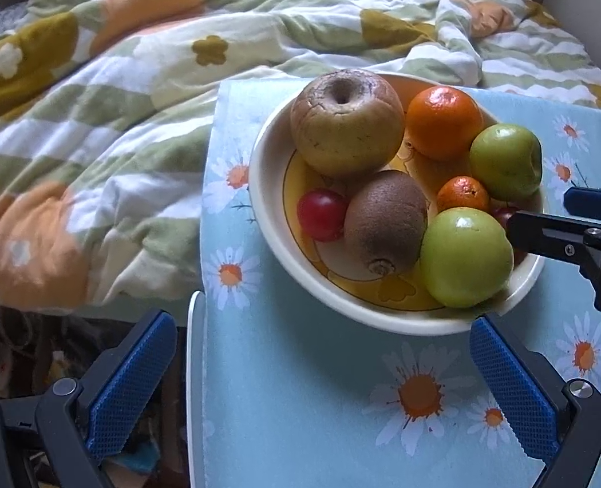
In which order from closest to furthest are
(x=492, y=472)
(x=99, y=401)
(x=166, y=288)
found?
(x=99, y=401) < (x=492, y=472) < (x=166, y=288)

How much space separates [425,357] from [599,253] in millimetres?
117

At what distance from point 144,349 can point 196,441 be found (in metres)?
0.083

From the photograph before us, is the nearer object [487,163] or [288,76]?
[487,163]

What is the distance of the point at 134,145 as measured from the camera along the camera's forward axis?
0.484m

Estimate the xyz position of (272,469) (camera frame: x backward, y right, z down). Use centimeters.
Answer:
(-15.9, -1.7, 12.0)

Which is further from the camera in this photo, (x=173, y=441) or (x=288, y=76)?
(x=173, y=441)

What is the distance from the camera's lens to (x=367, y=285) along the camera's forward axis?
20.1 centimetres

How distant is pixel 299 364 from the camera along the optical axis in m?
0.186

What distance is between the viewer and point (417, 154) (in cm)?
24.6

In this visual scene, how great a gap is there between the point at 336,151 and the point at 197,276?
0.898 ft

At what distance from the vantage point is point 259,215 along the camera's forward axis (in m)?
0.185

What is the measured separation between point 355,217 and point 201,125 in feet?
1.202

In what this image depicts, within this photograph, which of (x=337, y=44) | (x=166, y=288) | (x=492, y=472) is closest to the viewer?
(x=492, y=472)

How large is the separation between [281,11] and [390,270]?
0.634m

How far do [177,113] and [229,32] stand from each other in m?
0.188

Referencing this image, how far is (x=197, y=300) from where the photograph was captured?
0.170 m

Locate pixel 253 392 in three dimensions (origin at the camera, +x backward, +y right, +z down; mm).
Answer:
(-177, -26, 80)

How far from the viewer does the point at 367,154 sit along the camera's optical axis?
19.0 centimetres

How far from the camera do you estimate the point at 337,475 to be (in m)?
0.158

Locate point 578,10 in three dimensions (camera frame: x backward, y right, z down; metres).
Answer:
(-0.759, 1.007, -0.833)

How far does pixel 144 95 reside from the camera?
51.1 cm

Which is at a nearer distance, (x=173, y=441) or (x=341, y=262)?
(x=341, y=262)
